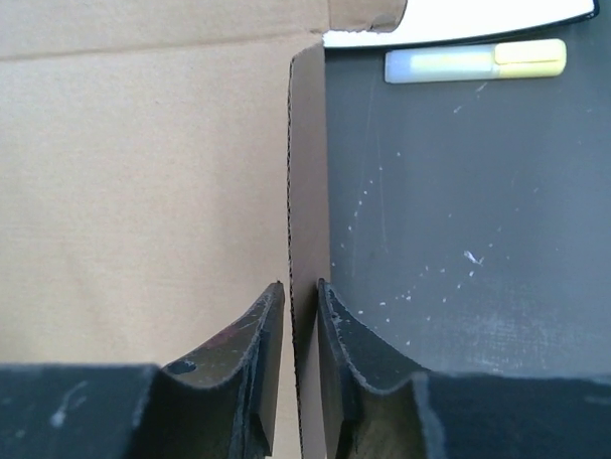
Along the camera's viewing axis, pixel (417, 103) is 287 mm out.
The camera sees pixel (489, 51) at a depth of 268 mm.
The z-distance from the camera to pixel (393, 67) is 287 mm.
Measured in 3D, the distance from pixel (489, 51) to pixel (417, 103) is 57 mm.
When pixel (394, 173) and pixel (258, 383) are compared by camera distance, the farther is pixel (394, 173).
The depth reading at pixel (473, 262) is 256 mm.
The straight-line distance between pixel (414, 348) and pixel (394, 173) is 121 mm.
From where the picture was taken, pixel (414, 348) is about 254 mm away.
